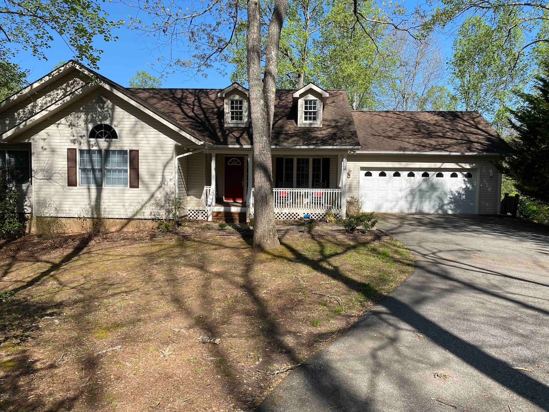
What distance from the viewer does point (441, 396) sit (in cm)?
340

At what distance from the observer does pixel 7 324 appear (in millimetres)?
5809

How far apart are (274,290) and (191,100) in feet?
46.2

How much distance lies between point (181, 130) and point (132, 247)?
14.5ft

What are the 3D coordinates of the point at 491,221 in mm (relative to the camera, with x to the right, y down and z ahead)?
(9419, 666, 15273)

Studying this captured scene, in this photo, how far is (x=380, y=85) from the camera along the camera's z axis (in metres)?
34.7

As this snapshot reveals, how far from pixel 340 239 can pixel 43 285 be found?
7.88 m

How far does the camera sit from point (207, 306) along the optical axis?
6086 millimetres

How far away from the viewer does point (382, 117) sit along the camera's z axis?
67.9 feet

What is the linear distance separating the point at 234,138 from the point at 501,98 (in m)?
24.7

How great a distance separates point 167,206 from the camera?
1290 centimetres

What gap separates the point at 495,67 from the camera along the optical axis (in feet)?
90.7

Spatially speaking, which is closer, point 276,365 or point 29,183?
point 276,365

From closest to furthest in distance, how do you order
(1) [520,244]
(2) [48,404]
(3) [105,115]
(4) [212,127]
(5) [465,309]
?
(2) [48,404], (5) [465,309], (1) [520,244], (3) [105,115], (4) [212,127]

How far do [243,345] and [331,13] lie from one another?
94.2 feet

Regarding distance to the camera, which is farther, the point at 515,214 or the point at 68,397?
the point at 515,214

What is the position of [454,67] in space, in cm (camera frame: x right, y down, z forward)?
(1487, -1150, 2909)

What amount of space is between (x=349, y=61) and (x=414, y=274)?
25523 millimetres

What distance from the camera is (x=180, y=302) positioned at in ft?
20.7

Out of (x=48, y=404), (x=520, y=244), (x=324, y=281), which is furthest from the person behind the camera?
(x=520, y=244)

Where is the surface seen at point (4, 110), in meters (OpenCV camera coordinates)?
(-10.41, -3.69, 13.54)

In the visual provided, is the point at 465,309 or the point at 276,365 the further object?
the point at 465,309

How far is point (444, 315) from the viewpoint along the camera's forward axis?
5457mm
